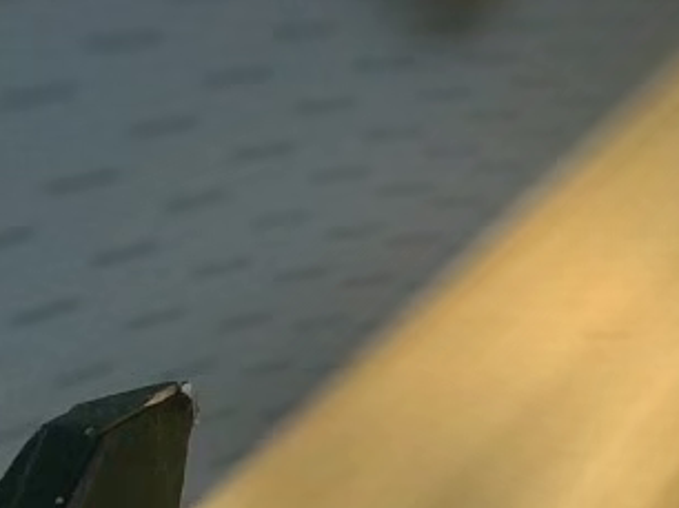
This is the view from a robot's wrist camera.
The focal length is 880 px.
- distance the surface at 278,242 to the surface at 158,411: 0.20 metres
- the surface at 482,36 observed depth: 0.31 metres
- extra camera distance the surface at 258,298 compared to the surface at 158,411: 0.20 metres
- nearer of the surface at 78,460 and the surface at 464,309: the surface at 78,460
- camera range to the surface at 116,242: 0.24 metres
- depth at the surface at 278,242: 0.29 metres
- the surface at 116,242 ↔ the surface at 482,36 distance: 0.15 metres
